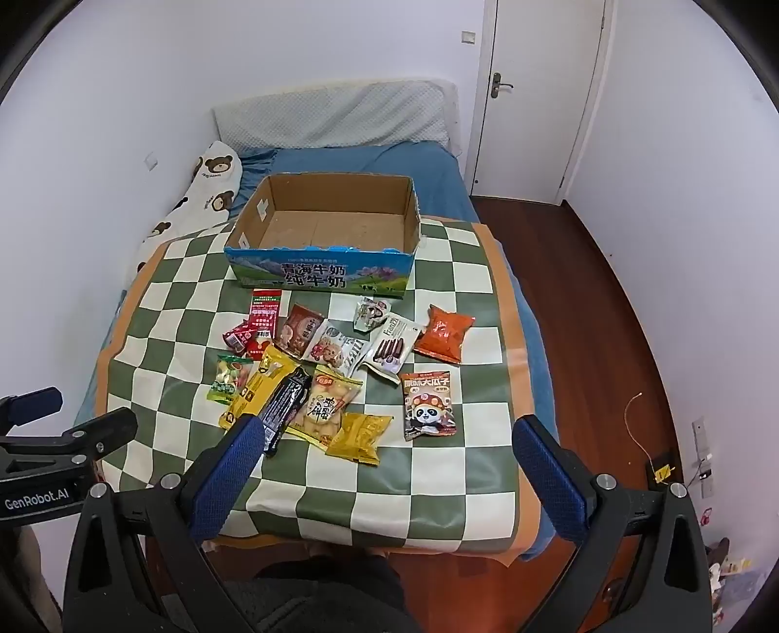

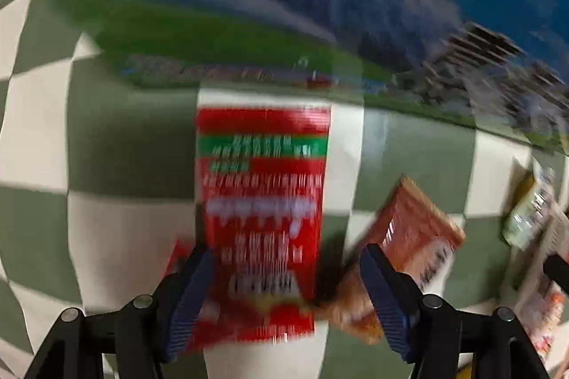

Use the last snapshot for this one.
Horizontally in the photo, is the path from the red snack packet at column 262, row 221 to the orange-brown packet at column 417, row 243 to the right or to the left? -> right
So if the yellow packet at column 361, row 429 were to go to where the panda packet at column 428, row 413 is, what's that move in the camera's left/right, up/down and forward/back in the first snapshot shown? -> 4 in to the right, then 1 in up, then 1 in forward
